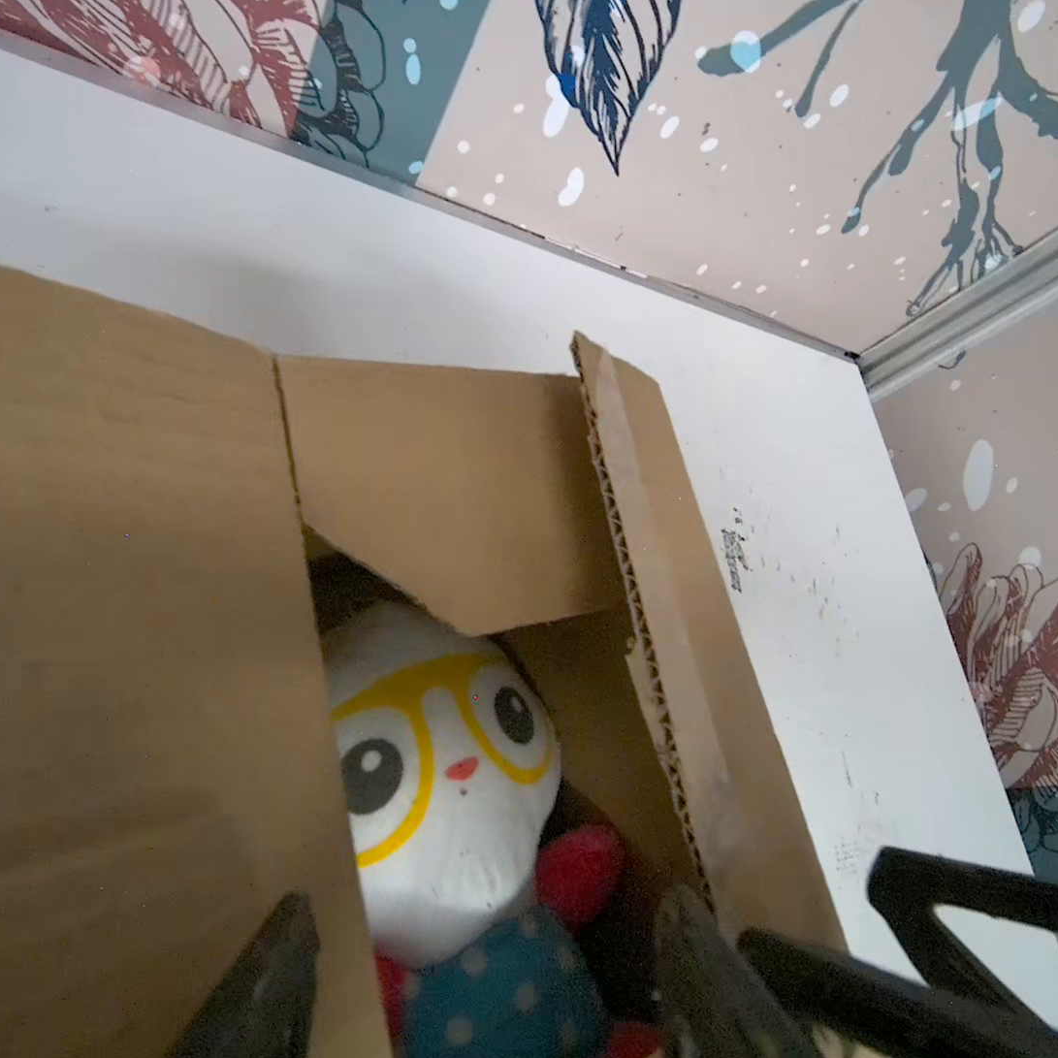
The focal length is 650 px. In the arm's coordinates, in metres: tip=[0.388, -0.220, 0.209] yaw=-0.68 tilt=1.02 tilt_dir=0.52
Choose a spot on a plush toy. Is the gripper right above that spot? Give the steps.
Plush toy: pixel (441, 782)
Going straight down, the gripper lands at: (381, 913)
Gap right in the image: about 0.039 m
Gap up in the image: about 0.030 m
Image right, in the arm's axes = (cos(yaw), sin(yaw)) = (cos(-0.68), sin(-0.68)) = (0.778, -0.629)
Image up, in the arm's axes = (-sin(yaw), cos(yaw)) = (0.629, 0.778)
Move = gap right * image right + gap up * image up = 0.039 * (0.778, -0.629) + 0.030 * (0.629, 0.778) = (0.049, -0.001) m
Target = tip + move = (0.388, -0.220) + (0.049, -0.001) = (0.437, -0.221) m
Length of the move = sqrt(0.049^2 + (-0.001)^2) = 0.049 m
Lined up (within 0.02 m)? 0.049 >= 0.02, so no
